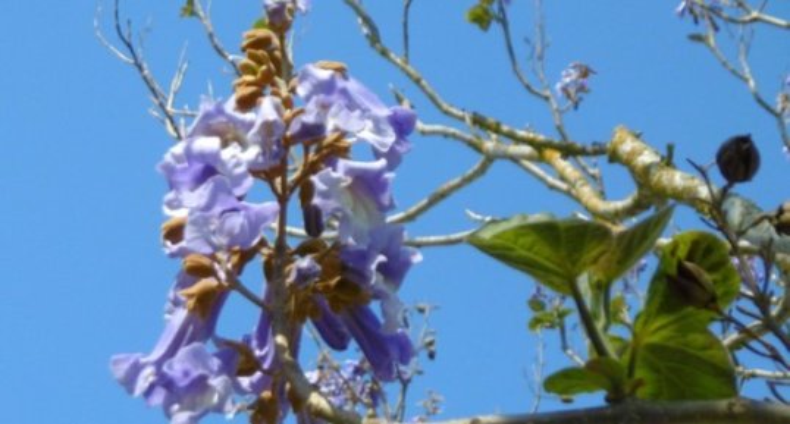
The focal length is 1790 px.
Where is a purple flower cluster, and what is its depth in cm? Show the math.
Pixel: (244, 225)
Edge pixels: (191, 421), (356, 81)
Size in the image = √((356 - 191)² + (421 - 81)²) = 378 px
Physical size ≈ 22.3 cm
Distance from the camera = focal length · physical size / size in the image = 1790 · 22.3 / 378 = 105.6 cm
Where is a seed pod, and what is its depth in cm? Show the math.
Pixel: (737, 159)
Edge pixels: (733, 182), (742, 135)
Size in the image = √((742 - 733)² + (182 - 135)²) = 48 px
Physical size ≈ 2.8 cm
Distance from the camera = focal length · physical size / size in the image = 1790 · 2.8 / 48 = 104.4 cm
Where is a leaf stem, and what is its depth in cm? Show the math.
Pixel: (589, 323)
Edge pixels: (570, 280), (605, 357)
Size in the image = √((605 - 570)² + (357 - 280)²) = 85 px
Physical size ≈ 4.5 cm
Distance from the camera = focal length · physical size / size in the image = 1790 · 4.5 / 85 = 94.8 cm
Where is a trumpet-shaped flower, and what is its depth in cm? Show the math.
Pixel: (181, 363)
Edge pixels: (171, 421), (196, 279)
Size in the image = √((196 - 171)² + (421 - 279)²) = 144 px
Physical size ≈ 8.5 cm
Distance from the camera = focal length · physical size / size in the image = 1790 · 8.5 / 144 = 105.7 cm
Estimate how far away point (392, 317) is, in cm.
106.8
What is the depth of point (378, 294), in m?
1.069
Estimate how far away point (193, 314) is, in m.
1.072
